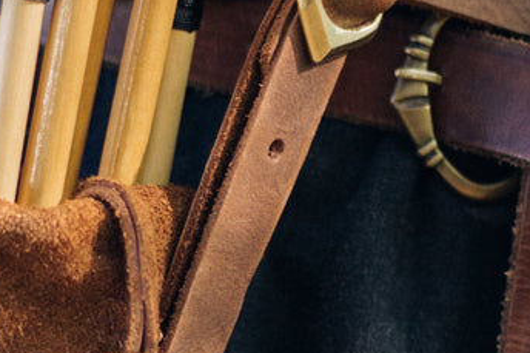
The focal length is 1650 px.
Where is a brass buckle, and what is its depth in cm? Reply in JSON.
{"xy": [424, 124], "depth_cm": 42.3}
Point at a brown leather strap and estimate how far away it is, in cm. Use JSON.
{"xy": [221, 227], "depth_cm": 38.8}
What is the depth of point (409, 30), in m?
0.427
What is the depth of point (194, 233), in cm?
39.3
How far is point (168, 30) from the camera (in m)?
0.401
